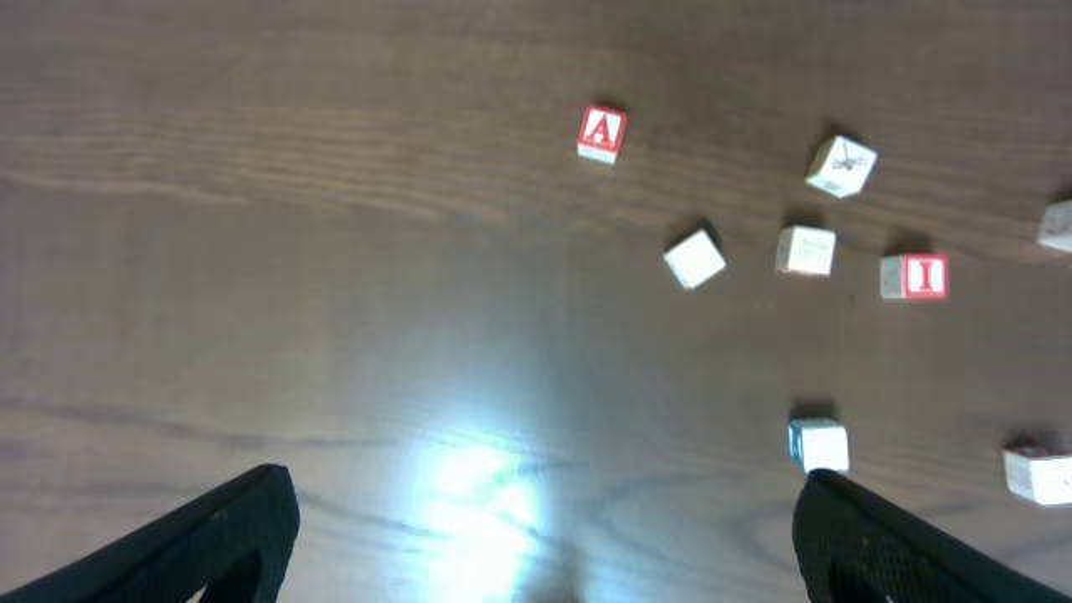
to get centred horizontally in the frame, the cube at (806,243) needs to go left.
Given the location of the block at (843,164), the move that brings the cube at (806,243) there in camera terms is 3 cm to the right, 6 cm up and 0 cm back.
